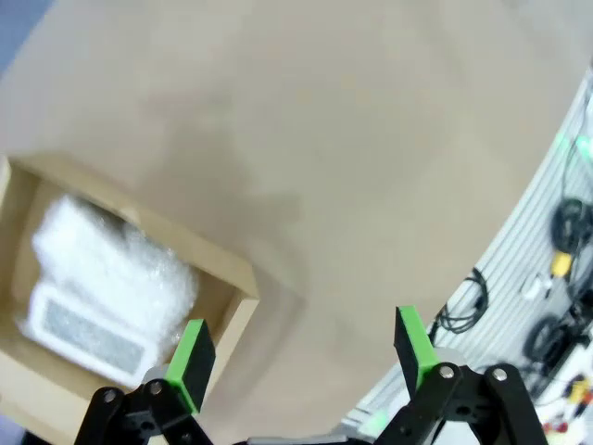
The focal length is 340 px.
Input: Work out how far point (x=276, y=82) is from the camera's viewpoint. Measure in millimeters.
Output: 302 millimetres
Input: Point (x=276, y=82) is how far from point (x=21, y=298) (millimeters)?
Output: 371 millimetres
Input: Looking at this photo, is point (x=151, y=311) or point (x=499, y=142) farther from where the picture was taken?
Output: point (x=499, y=142)
Input: For point (x=21, y=298) and point (x=555, y=55), whose distance to the camera is larger?
Output: point (x=555, y=55)
Input: What's the z-distance of point (x=466, y=181) from the camera (millimeters)?
Output: 382 millimetres
Input: how far away is point (x=284, y=420) from the camera in this shot
Measure in millimeters.
Output: 414 millimetres
